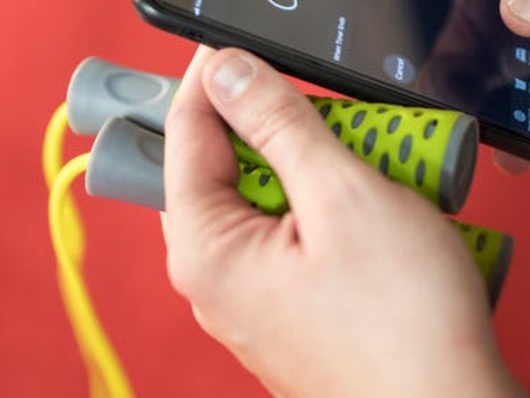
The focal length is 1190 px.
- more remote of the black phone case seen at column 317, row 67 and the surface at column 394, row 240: black phone case seen at column 317, row 67
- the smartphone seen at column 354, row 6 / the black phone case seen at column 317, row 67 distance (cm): 2.7
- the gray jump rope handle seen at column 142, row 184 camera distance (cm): 31.4
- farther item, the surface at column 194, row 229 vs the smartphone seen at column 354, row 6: smartphone seen at column 354, row 6
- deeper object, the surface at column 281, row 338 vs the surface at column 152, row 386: surface at column 152, row 386
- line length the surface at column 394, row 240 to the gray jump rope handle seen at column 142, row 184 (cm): 7.9
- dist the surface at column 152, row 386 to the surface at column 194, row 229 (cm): 20.5
